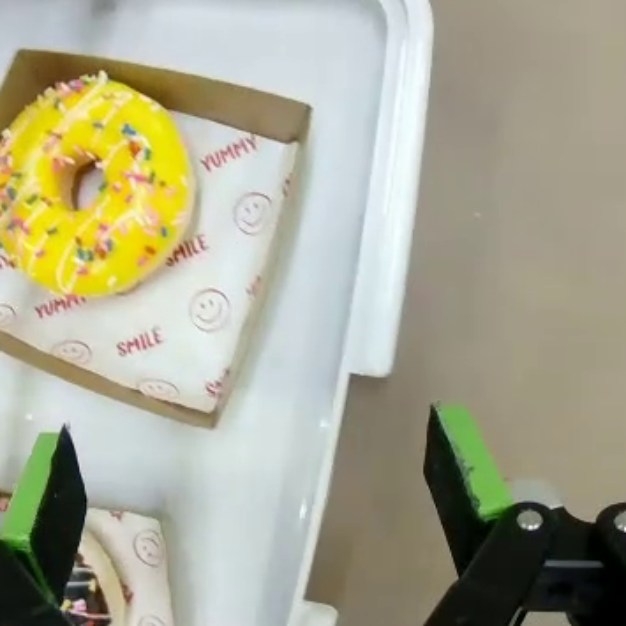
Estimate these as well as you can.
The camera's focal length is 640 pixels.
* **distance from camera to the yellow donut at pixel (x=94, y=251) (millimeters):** 248
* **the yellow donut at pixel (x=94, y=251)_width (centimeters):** 9
